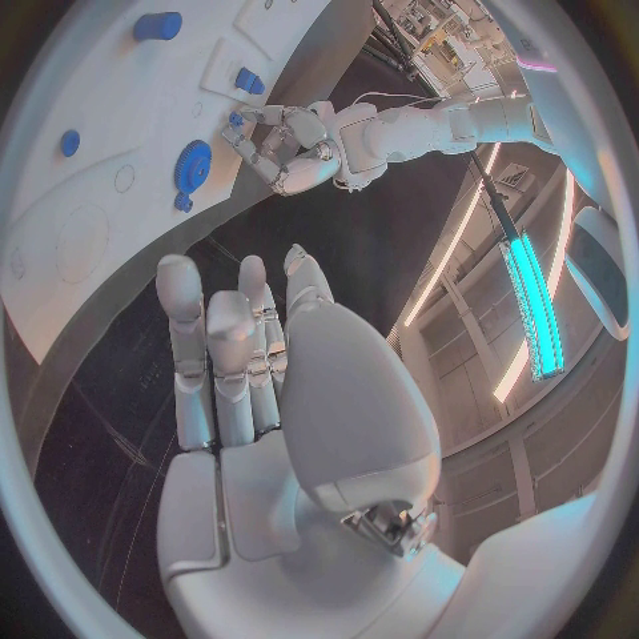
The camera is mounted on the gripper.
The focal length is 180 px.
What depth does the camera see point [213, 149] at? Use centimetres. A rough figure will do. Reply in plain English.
Along the camera's viewing axis, point [213, 149] is 20 centimetres out.

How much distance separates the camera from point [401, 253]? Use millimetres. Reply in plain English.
Relative to the camera, point [401, 253] sits at a depth of 1023 millimetres.

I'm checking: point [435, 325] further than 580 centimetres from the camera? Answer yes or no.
No.

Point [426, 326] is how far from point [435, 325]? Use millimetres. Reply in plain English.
The segment joining point [435, 325] and point [426, 326] has a length of 164 millimetres.

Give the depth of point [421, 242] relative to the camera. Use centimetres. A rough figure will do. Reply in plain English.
From the lens, point [421, 242] is about 100 centimetres away.

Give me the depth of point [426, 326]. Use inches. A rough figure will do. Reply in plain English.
The distance from the camera to point [426, 326] is 98 inches.

